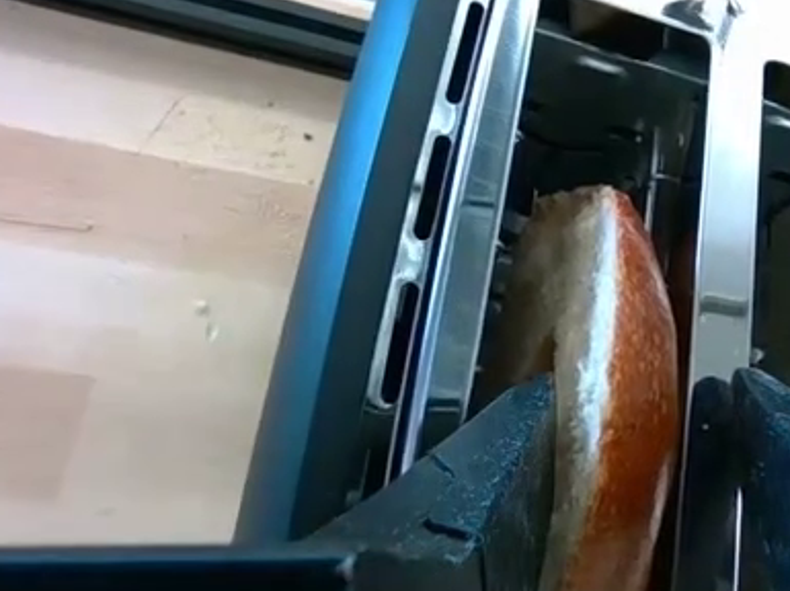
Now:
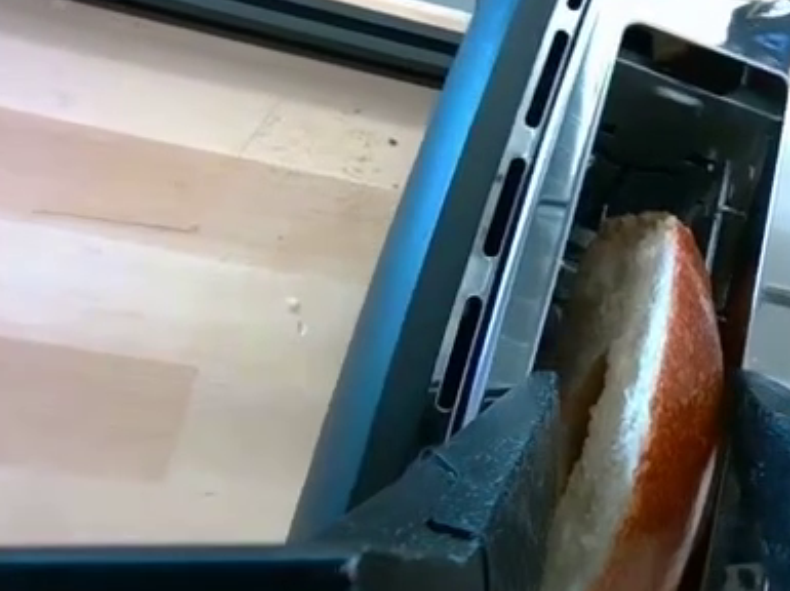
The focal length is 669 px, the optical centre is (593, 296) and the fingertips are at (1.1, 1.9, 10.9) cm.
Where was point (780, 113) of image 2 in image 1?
[704, 76]
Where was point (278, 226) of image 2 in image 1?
[183, 225]
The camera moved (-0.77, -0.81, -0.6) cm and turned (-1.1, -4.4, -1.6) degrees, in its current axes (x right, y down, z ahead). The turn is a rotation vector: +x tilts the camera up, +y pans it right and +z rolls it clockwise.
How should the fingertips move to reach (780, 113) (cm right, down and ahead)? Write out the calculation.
Match in image 1: (704, 76)
Lens distortion: small
Without the rotation = (704, 76) rotated by (1.1, 4.4, 1.6) degrees = (765, 62)
Parallax in y = 62 - 113 = -51 px
Pixels from centre = 62 - 296 = -234 px
Depth = (focal length * move down - pixels from centre * move ahead) / parallax = (669 * (-0.81) - (-234) * (-0.6)) / (-51) = (-541.89 - 140.4) / (-51) = -682.29 / (-51) = 13.4 cm
Right of the camera = (x - centre x) * depth / focal length = (780 - 593) * 13.4 / 669 = 3.7 cm
Down from the camera = (y - centre y) * depth / focal length = (113 - 296) * 13.4 / 669 = -3.7 cm
Offset = (right, down, depth) - fingertips = (3.7, -3.7, 13.4) - (1.1, 1.9, 10.9) = (2.6, -5.6, 2.5) cm
Between the fingers? no
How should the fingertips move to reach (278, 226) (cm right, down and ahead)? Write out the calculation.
Match in image 1: (183, 225)
Lens distortion: small
Without the rotation = (183, 225) rotated by (1.1, 4.4, 1.6) degrees = (252, 205)
Parallax in x = 252 - 278 = -26 px
Pixels from centre = 252 - 593 = -341 px
Depth = (focal length * move right - pixels from centre * move ahead) / parallax = (669 * (-0.77) - (-341) * (-0.6)) / (-26) = (-515.13 - 204.6) / (-26) = -719.73 / (-26) = 27.7 cm
Right of the camera: about -13.2 cm
Down from the camera: about -2.9 cm
Offset = (right, down, depth) - fingertips = (-13.2, -2.9, 27.7) - (1.1, 1.9, 10.9) = (-14.3, -4.8, 16.8) cm
Between the fingers? no
